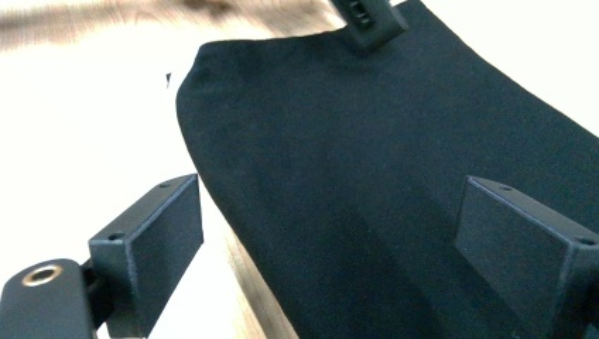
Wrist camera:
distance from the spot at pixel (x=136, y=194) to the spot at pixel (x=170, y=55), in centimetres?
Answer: 10.1 centimetres.
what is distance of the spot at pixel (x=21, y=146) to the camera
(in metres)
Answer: 0.149 metres.
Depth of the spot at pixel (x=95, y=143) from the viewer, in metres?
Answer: 0.153 metres.
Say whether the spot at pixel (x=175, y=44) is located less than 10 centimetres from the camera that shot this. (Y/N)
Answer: N.
